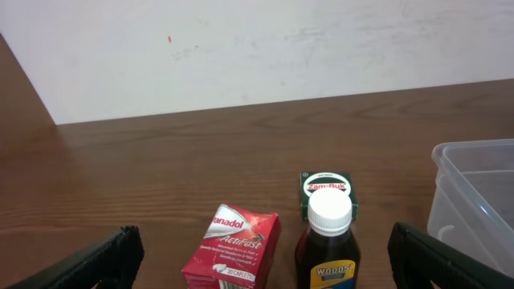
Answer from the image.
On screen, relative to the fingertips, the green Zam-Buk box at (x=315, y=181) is higher.
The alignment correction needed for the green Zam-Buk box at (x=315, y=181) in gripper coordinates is 7.1 cm right and 11.2 cm down.
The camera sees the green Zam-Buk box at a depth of 32.8 cm.
